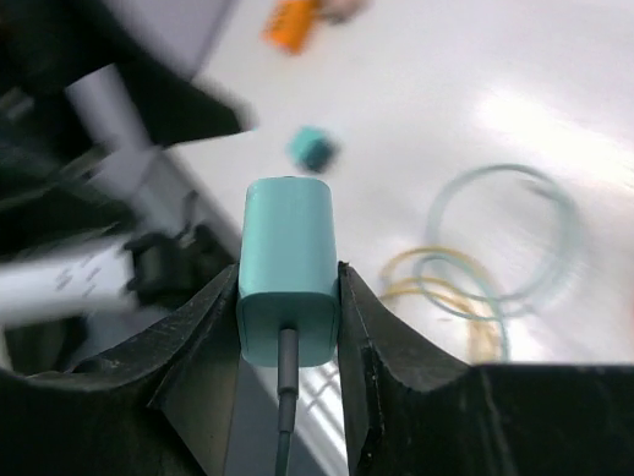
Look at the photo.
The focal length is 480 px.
**I'd like the distance from the camera to point (369, 69).
[a] 21.7 inches
[b] 15.5 inches**
a

**Which one is more distant from the lens: point (342, 126) or point (601, 103)?
[a] point (342, 126)
[b] point (601, 103)**
a

**What distance separates point (245, 461) from the camera?
[a] 23.3 inches
[b] 44.3 inches**
a

**Need depth of point (519, 201) from the camera.
[a] 9.2 inches
[b] 16.7 inches**
b

**Could you estimate how far point (296, 447) is from the camera?
[a] 21.5 inches
[b] 11.6 inches
[c] 39.9 inches
[d] 73.9 inches**
a

**Please report the distance between the lens and point (153, 458).
[a] 12.6 inches
[b] 5.9 inches
[c] 26.9 inches
[d] 2.7 inches**
d

**I need the actual distance from point (519, 201) to point (153, 458), not the on-screen one.
[a] 16.2 inches
[b] 32.8 inches**
a

